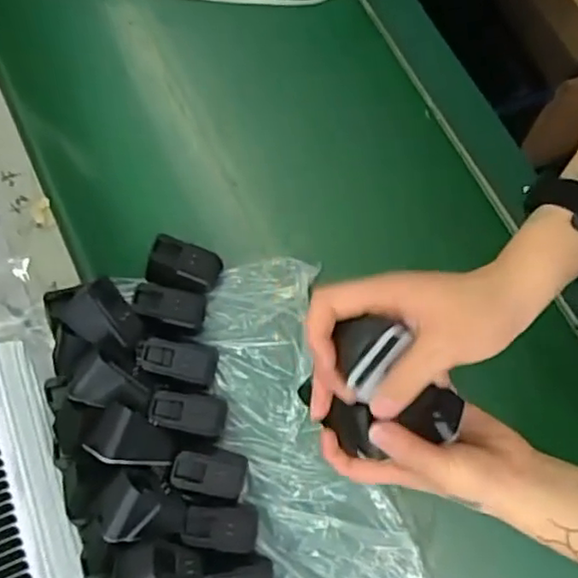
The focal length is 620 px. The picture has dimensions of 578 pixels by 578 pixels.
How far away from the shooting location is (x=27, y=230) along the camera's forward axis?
0.643 metres

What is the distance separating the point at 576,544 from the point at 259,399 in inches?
11.61

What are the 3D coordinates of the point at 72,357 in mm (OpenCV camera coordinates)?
(-188, 59, 557)

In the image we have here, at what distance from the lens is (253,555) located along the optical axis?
542 mm

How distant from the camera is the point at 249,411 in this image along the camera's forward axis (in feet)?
1.916

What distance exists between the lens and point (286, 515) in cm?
55.3

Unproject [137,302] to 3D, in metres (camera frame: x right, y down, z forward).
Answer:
(-0.138, 0.012, 0.581)

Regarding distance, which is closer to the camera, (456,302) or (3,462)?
(456,302)

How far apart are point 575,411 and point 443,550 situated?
183 mm

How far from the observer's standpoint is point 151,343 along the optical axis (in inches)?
22.36

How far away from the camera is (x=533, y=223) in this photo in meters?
0.375

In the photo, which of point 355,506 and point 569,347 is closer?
point 355,506

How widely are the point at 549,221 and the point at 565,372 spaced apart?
29.9 cm

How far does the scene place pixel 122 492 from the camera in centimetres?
47.9

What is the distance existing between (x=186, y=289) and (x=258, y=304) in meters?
0.069

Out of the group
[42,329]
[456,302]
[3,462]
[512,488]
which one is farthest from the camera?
[42,329]

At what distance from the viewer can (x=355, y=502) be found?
54.5 centimetres

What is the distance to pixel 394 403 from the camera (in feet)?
1.157

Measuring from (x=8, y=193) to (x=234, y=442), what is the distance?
347mm

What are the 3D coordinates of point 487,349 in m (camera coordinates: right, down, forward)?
(0.113, 0.034, 0.349)

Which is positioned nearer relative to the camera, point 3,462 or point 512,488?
point 512,488

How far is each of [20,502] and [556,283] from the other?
431 mm

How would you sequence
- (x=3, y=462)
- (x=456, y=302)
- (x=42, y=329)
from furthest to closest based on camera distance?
(x=42, y=329)
(x=3, y=462)
(x=456, y=302)
